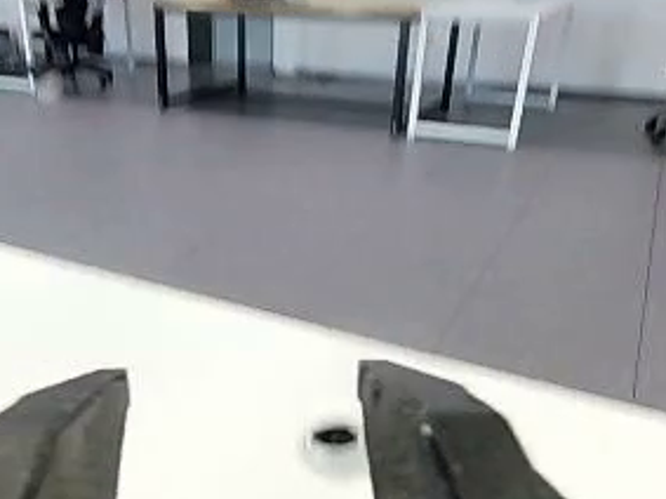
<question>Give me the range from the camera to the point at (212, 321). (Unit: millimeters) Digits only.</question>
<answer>583</answer>
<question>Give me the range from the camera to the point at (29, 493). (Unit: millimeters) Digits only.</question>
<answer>63</answer>
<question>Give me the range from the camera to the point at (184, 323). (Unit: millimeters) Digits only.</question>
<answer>579</answer>
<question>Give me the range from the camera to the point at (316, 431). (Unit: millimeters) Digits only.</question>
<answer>451</answer>
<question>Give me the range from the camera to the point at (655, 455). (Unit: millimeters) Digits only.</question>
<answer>435</answer>
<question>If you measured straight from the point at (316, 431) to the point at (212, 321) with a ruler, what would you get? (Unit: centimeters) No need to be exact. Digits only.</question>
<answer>17</answer>
